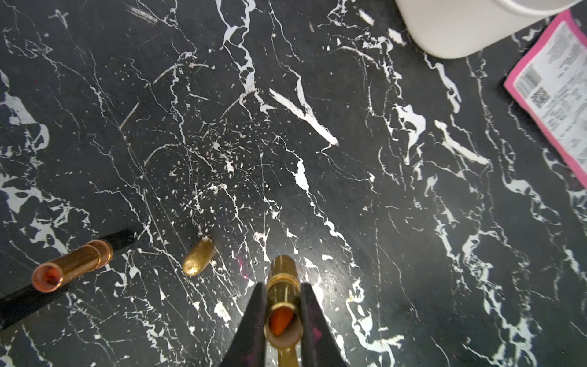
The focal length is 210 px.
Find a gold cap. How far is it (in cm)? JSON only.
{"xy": [200, 261], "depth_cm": 16.0}
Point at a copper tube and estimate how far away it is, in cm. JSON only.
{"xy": [72, 263], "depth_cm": 13.1}
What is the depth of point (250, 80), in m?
0.191
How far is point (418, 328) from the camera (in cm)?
21.5
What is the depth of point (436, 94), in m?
0.209
